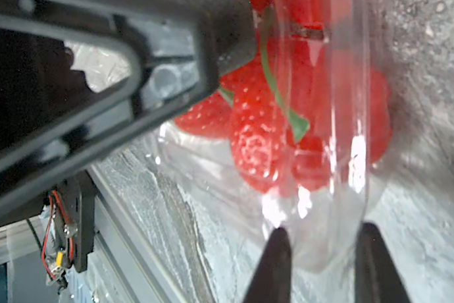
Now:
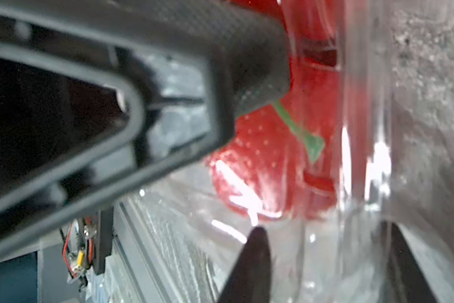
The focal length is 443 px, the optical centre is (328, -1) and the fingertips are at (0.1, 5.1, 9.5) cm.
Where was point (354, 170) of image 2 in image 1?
[342, 132]
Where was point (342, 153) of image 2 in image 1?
[331, 120]
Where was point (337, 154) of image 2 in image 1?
[326, 120]
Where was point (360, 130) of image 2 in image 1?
[347, 98]
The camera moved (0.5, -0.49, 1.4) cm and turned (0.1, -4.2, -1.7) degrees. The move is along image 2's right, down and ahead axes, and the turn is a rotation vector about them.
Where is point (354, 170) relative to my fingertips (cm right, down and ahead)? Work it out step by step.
In image 1: (342, 132)
Lens distortion: small
With the camera's turn undone = (342, 132) rotated by (-0.1, 4.2, 1.7) degrees = (371, 134)
Parallax in y = 134 - 170 = -36 px
Pixels from centre = 134 - (-1) = 135 px
Depth = (focal length * move down - pixels from centre * move ahead) / parallax = (443 * (-0.49) - 135 * 1.4) / (-36) = (-217.07 - 189) / (-36) = -406.07 / (-36) = 11.3 cm
Right of the camera ≈ 0.7 cm
Down from the camera ≈ 4.1 cm
Offset = (right, down, depth) - fingertips = (0.7, 4.1, 11.3) - (0.1, 5.1, 9.5) = (0.6, -1.0, 1.8) cm
Is that point where the fingertips would close? no
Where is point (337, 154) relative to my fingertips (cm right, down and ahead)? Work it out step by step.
In image 1: (326, 120)
Lens distortion: small
With the camera's turn undone = (326, 120) rotated by (-0.1, 4.2, 1.7) degrees = (355, 121)
Parallax in y = 121 - 154 = -33 px
Pixels from centre = 121 - (-1) = 122 px
Depth = (focal length * move down - pixels from centre * move ahead) / parallax = (443 * (-0.49) - 122 * 1.4) / (-33) = (-217.07 - 170.8) / (-33) = -387.87 / (-33) = 11.8 cm
Right of the camera ≈ 0.2 cm
Down from the camera ≈ 3.8 cm
Offset = (right, down, depth) - fingertips = (0.2, 3.8, 11.8) - (0.1, 5.1, 9.5) = (0.1, -1.3, 2.3) cm
Is that point where the fingertips would close? no
